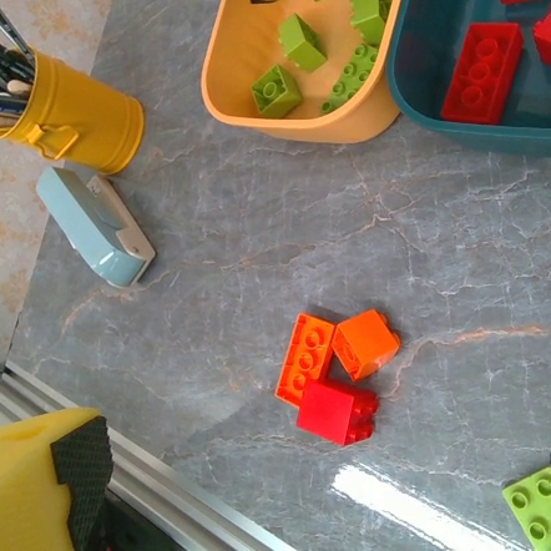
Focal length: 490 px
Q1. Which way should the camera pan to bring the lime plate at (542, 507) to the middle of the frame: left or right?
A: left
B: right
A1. B: right

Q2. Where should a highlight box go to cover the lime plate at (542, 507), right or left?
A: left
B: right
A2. B: right

